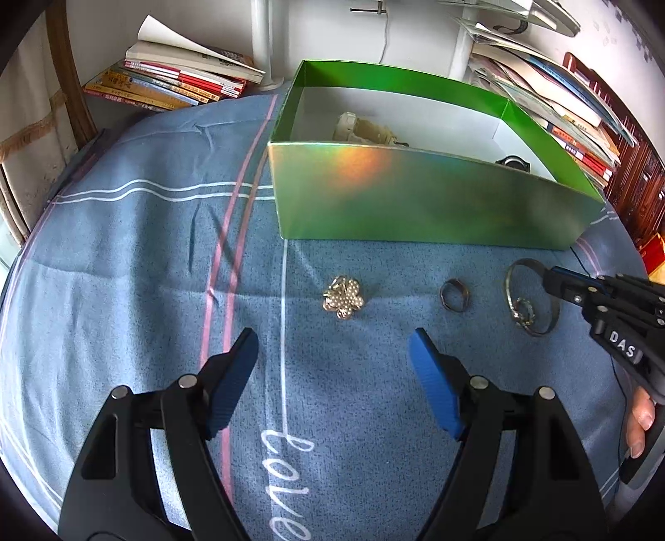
Find the distance between the surface at [309, 87] and the camera. [cm] Digits only.
Answer:
24.2
Give the pixel coordinates of a blue cloth.
Answer:
[124, 249]
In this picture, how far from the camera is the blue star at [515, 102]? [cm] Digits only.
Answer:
not in frame
What distance separates the surface at [503, 299] from the camera? [cm] Digits only.
Answer:
14.9
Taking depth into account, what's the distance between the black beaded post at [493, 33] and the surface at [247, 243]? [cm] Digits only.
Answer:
not in the image
